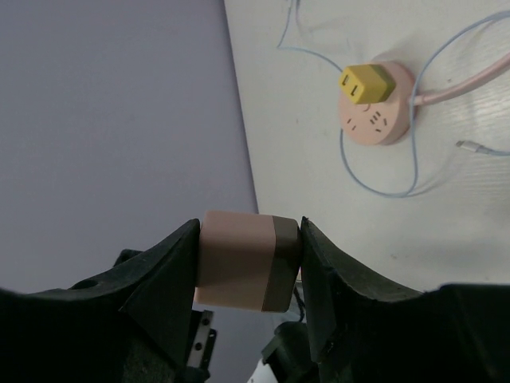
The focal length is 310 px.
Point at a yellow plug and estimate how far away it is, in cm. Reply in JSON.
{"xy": [366, 82], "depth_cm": 32.6}
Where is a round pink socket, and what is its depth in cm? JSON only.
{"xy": [374, 112], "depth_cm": 37.1}
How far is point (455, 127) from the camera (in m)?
0.318
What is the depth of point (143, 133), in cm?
66.9
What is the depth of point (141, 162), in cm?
66.2
